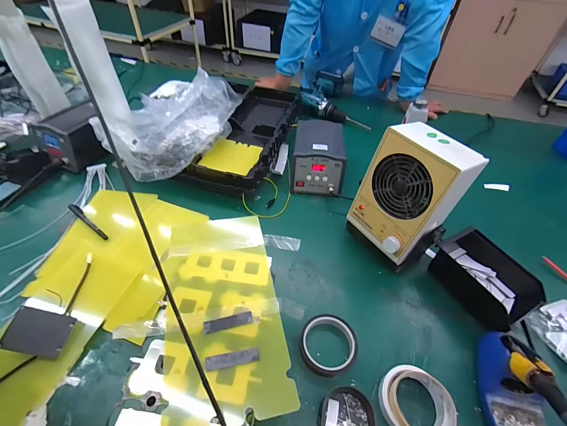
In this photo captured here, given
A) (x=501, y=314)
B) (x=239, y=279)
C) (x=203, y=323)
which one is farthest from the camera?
(x=501, y=314)

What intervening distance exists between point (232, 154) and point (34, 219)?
0.459 meters

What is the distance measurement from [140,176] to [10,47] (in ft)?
1.404

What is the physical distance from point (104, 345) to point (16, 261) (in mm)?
257

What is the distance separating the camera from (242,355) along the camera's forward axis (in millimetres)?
327

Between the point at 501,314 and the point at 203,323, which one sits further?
the point at 501,314

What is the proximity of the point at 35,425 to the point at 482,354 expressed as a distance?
64.5 centimetres

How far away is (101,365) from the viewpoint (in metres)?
0.433

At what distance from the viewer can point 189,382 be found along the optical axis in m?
0.306

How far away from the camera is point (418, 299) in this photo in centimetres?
53.3

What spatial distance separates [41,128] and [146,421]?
2.429 ft

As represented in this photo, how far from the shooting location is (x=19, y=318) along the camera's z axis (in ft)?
1.410

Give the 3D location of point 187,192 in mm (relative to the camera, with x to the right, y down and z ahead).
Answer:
(-226, -48, 677)

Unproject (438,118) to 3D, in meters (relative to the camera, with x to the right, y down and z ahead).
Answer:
(0.531, -0.324, 0.985)

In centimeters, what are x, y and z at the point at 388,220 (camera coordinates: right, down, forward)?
(19.3, 1.4, 52.4)

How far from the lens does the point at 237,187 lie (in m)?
0.665

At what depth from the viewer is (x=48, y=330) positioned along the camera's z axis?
43.6 cm

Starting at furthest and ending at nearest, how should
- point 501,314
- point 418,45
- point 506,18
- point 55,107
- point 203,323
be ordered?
point 506,18, point 418,45, point 55,107, point 501,314, point 203,323

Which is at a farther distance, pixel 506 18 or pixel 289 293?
pixel 506 18

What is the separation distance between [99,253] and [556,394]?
73.0 centimetres

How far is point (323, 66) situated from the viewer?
3.679 ft

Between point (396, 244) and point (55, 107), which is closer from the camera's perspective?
point (396, 244)

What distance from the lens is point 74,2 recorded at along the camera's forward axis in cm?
52.9
